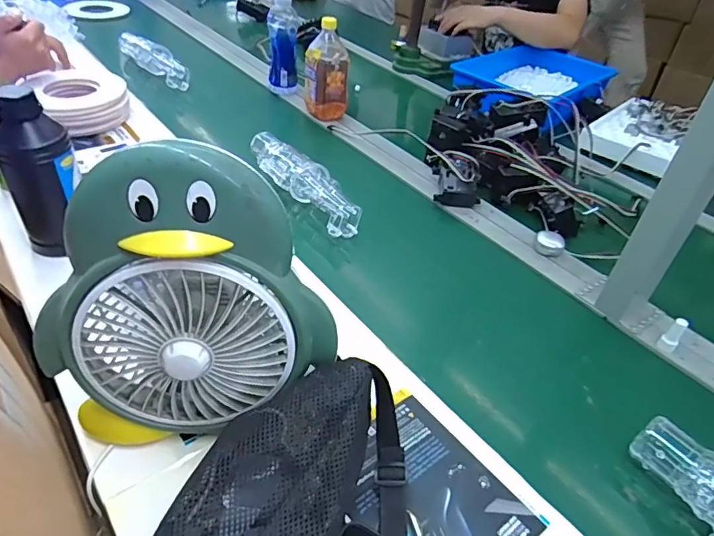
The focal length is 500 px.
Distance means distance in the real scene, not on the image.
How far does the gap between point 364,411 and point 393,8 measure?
2085 mm

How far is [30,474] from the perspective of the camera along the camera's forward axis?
35.4 cm

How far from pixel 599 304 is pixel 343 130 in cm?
64.0

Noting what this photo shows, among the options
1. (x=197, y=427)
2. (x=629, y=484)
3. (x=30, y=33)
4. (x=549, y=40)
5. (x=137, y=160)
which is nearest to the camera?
(x=137, y=160)

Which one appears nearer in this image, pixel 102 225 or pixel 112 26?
pixel 102 225

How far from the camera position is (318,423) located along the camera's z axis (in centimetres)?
42.6

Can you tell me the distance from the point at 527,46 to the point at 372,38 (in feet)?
3.011

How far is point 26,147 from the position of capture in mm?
609

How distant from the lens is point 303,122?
1204 mm

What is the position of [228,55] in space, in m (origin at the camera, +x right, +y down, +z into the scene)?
(-0.377, -0.622, 1.467)

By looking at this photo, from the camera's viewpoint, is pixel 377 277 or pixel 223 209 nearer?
pixel 223 209

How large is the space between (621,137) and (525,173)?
432mm

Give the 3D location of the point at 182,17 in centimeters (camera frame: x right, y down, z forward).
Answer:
(-55.3, -79.4, 159.0)

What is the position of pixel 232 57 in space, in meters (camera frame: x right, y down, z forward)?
(-0.365, -0.614, 1.466)

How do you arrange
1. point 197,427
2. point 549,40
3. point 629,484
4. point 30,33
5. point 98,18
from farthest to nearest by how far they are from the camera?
point 98,18 > point 549,40 > point 30,33 > point 629,484 > point 197,427

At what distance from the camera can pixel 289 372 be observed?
46.5cm

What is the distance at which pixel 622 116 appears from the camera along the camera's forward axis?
123.9 centimetres

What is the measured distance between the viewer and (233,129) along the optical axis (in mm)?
1510

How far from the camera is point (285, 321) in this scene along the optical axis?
0.442m

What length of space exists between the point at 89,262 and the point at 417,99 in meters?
1.282

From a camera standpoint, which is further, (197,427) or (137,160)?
(197,427)

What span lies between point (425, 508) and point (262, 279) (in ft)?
0.876

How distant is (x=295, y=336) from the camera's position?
455 mm
